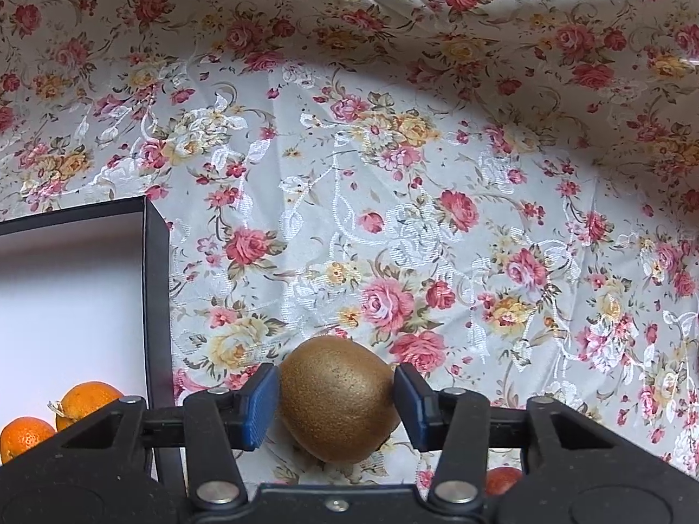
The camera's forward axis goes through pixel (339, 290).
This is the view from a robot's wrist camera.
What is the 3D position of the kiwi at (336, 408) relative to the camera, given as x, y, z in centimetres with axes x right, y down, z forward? (-0.1, 4.6, 13.8)
